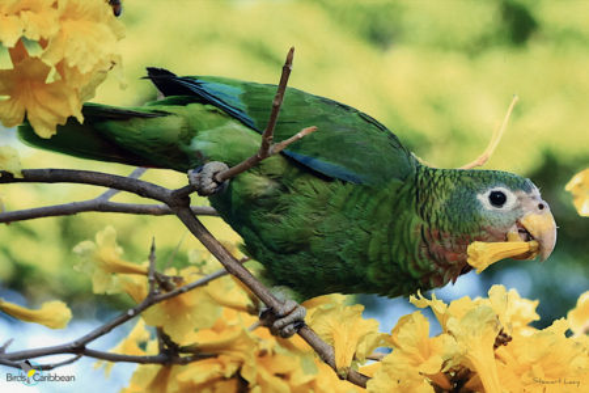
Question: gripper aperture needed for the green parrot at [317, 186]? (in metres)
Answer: 0.104 m.

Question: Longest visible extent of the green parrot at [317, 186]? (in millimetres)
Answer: 297 mm.

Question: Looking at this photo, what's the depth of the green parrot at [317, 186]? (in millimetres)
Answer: 580 mm.

